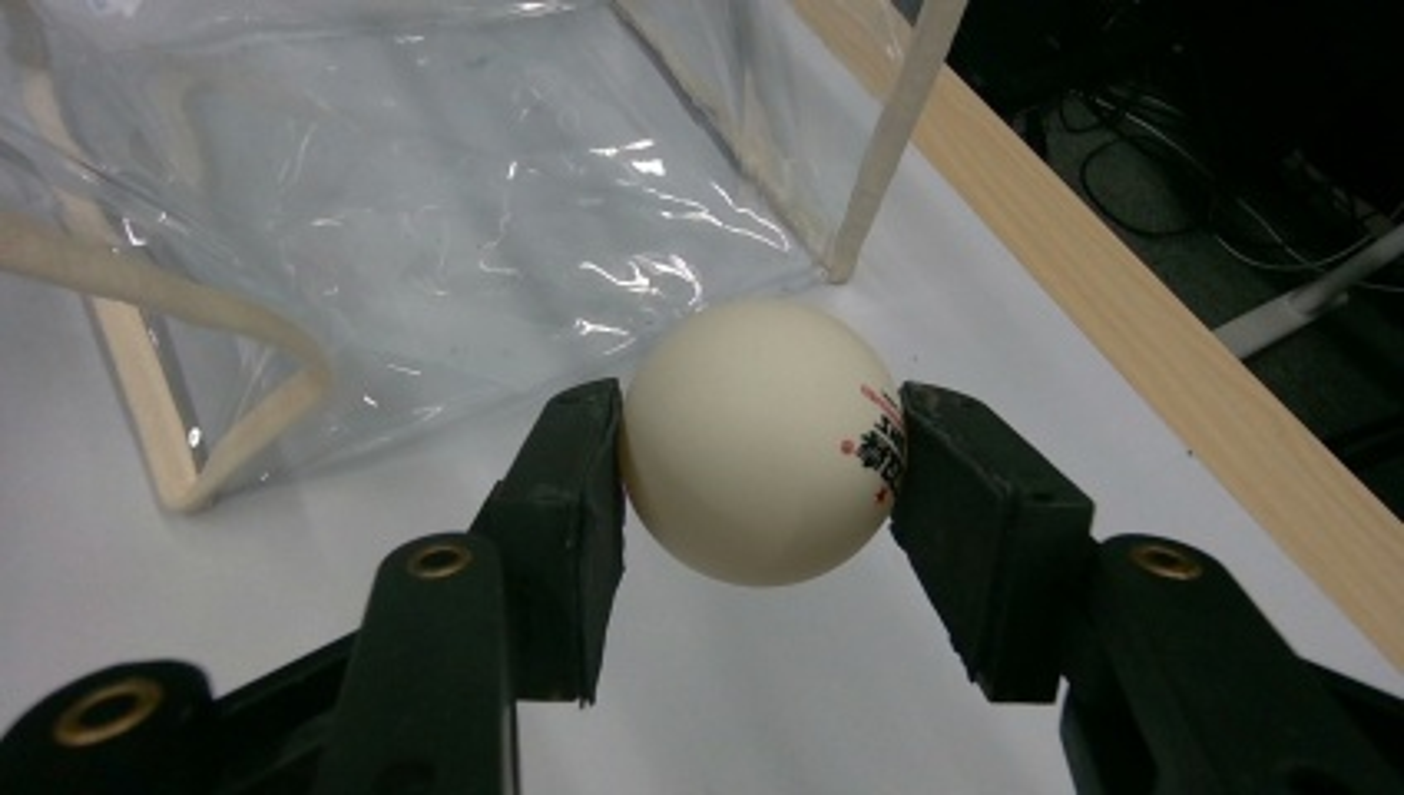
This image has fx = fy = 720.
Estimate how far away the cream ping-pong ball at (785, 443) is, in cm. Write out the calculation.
Real span ≈ 3.4 cm
Edges: (620, 443), (902, 443)
Span in pixels = 902 - 620 = 282 px
Depth = focal length · real span / span in pixels = 720 · 3.4 / 282 = 8.7 cm
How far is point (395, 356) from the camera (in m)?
0.24
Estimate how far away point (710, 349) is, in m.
0.09
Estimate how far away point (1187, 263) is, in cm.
135.9
